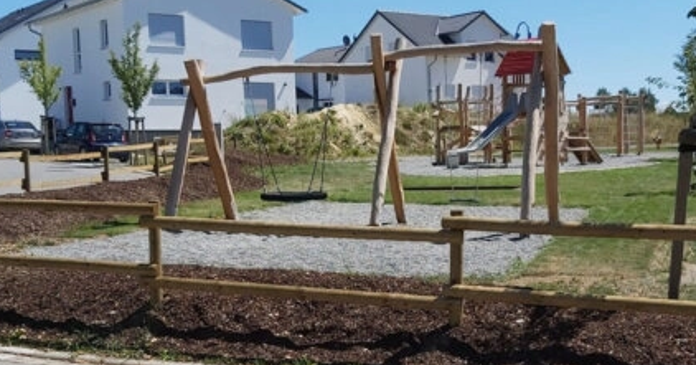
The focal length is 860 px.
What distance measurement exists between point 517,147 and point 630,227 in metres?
32.0

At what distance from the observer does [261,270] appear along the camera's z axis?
8.24m

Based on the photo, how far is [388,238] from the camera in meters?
6.46

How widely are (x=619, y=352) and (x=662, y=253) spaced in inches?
174

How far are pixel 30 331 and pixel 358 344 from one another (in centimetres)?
289

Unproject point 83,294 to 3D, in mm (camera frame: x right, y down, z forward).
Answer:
(-2328, 989, 7756)

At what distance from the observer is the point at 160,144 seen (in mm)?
22904

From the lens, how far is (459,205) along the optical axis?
15444mm

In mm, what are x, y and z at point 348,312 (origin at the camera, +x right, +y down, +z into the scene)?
(8, 1020, 6745)

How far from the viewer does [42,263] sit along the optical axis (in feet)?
25.4

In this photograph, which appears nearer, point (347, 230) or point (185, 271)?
point (347, 230)

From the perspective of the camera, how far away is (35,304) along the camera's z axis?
305 inches

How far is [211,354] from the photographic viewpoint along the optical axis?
646 centimetres

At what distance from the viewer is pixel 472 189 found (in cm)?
1895

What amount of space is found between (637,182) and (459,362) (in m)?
14.9

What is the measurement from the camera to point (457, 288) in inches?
240

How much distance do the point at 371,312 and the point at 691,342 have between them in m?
2.37

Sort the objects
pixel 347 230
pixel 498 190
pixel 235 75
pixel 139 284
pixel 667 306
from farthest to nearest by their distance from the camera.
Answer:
1. pixel 498 190
2. pixel 235 75
3. pixel 139 284
4. pixel 347 230
5. pixel 667 306

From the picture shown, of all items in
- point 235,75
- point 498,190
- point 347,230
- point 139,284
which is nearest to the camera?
point 347,230

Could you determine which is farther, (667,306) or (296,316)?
(296,316)

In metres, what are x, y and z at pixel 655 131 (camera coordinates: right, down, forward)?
(16.80, -2.79, 45.88)

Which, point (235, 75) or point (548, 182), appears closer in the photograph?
point (548, 182)

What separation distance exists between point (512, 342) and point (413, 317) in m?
0.85
